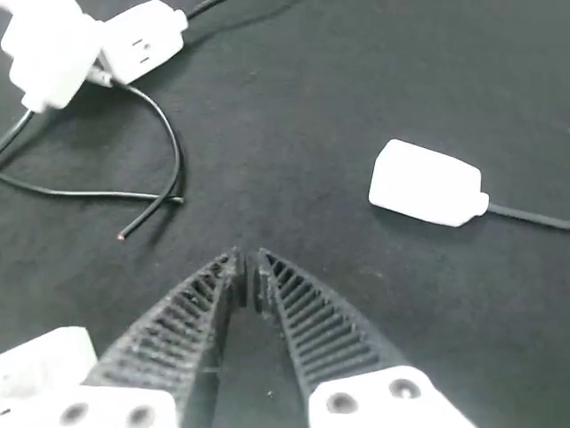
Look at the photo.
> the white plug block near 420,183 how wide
3.3 cm
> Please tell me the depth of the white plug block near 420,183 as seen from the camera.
19.0 cm
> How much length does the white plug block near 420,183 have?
5.5 cm
